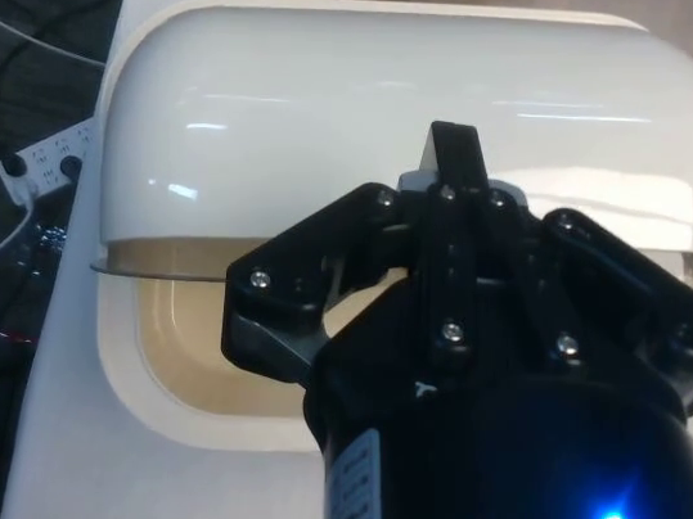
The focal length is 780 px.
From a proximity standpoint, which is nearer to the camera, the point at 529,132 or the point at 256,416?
the point at 529,132

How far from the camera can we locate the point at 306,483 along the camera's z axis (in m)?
0.60

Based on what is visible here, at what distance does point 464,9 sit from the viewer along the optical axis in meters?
0.39

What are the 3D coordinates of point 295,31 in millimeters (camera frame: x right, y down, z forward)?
(-23, -104, 360)

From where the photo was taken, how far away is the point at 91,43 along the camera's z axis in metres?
1.39

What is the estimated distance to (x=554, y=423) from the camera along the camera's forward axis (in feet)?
0.38

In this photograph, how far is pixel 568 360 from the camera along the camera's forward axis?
0.13 meters

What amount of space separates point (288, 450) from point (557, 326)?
0.34 metres

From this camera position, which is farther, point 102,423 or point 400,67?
point 102,423

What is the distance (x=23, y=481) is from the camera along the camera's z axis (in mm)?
591

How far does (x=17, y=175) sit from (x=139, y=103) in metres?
1.12

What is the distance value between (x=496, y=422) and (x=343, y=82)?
255 millimetres

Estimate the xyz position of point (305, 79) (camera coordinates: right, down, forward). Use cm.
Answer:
(-1.8, -8.0, 35.0)

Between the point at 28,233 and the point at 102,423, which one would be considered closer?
the point at 102,423

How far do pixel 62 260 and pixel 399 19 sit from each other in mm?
346

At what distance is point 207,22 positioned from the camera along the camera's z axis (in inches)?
14.30

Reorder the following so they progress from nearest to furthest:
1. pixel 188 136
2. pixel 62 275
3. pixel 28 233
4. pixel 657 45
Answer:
pixel 188 136 < pixel 657 45 < pixel 62 275 < pixel 28 233

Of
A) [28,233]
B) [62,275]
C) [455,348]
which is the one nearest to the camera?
[455,348]

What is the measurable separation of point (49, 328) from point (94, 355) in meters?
0.04

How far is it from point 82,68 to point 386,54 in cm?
116.1

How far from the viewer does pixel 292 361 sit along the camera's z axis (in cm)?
15.9

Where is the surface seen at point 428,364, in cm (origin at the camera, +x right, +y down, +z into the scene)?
(1.4, 1.8, 13.4)

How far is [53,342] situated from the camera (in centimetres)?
59.4
